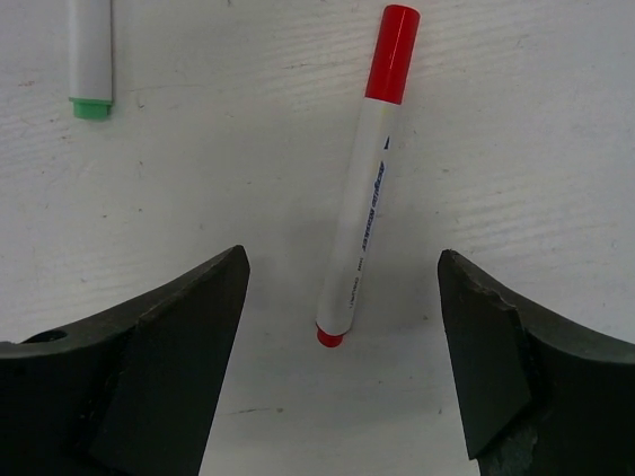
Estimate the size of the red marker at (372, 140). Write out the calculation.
True size ≈ 12.3 cm
Edge pixels: (327, 347), (403, 5)
Size in the image = √((403 − 327)² + (347 − 5)²) = 350 px
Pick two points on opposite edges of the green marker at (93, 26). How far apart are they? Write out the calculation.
True size ≈ 1.5 cm
Edge pixels: (68, 27), (112, 26)
Size in the image = √((112 − 68)² + (27 − 26)²) = 44 px
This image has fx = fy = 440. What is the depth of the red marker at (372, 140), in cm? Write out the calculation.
Depth = focal length × true size / size in the image = 440 × 12.3 / 350 = 15.5 cm
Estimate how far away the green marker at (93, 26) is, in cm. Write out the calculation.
Depth = focal length × true size / size in the image = 440 × 1.5 / 44 = 15.0 cm
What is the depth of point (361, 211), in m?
0.161
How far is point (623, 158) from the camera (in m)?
0.159
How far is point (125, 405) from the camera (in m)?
0.074
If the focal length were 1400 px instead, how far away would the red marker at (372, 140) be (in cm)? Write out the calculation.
Depth = focal length × true size / size in the image = 1400 × 12.3 / 350 = 49.2 cm
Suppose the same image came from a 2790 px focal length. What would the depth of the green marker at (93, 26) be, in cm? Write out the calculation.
Depth = focal length × true size / size in the image = 2790 × 1.5 / 44 = 95.1 cm
